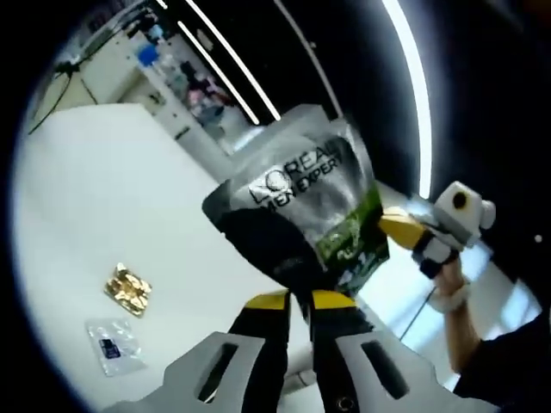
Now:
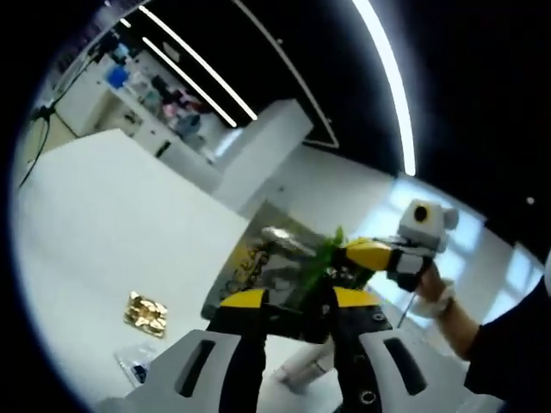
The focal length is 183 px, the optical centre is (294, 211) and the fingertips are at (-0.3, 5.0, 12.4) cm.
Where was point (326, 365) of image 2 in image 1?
[309, 378]
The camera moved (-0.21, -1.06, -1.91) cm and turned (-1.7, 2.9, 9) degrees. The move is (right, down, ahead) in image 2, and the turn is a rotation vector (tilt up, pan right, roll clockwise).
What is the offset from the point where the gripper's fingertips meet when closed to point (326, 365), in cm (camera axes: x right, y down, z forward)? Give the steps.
In image 1: (309, 378)
Lens distortion: too large to triangulate
Estimated depth ≈ 20.3 cm
Right of the camera ≈ 4.9 cm
Down from the camera ≈ 23.4 cm
From the fingertips = (right, down, depth) - fingertips = (4.9, 23.4, 20.3) - (-0.3, 5.0, 12.4) = (5.2, 18.4, 7.9) cm
Between the fingers? no
